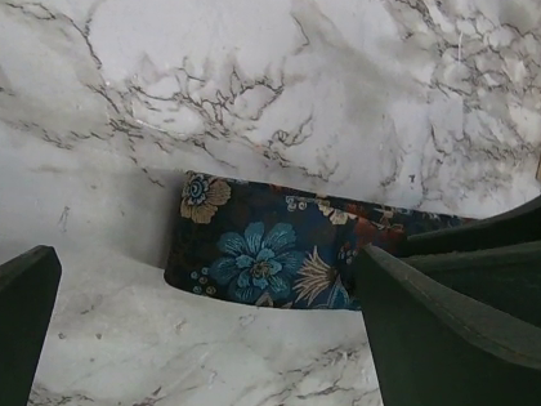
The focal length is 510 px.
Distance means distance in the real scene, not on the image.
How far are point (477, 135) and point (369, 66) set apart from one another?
0.423 ft

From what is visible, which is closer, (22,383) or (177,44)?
(22,383)

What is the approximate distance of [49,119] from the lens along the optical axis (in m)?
0.167

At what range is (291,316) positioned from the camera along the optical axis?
26.1 centimetres

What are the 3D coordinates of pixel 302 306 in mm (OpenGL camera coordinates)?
(12, -40, -201)

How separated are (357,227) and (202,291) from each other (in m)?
0.073

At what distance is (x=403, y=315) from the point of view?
115 millimetres

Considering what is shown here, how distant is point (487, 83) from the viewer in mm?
362

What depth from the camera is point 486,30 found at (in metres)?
0.353

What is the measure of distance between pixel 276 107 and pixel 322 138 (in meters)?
0.035

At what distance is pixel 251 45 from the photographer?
0.724 feet

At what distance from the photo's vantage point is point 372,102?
28.1cm

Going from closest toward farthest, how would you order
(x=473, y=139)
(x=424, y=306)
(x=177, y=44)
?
1. (x=424, y=306)
2. (x=177, y=44)
3. (x=473, y=139)

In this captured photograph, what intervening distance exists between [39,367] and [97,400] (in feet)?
0.096

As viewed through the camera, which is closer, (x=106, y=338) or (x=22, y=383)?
(x=22, y=383)

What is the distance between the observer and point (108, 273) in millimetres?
190

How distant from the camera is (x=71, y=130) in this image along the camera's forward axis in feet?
0.566

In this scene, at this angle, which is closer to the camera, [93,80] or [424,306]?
[424,306]

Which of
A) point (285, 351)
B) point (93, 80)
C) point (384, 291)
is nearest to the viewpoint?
point (384, 291)

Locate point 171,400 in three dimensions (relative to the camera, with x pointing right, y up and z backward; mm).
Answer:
(-43, -86, -218)

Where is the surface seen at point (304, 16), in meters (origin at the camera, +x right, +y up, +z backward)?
(0.016, 0.088, -0.239)

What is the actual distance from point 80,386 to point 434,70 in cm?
26.4

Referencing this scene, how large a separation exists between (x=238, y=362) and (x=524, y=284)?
128mm
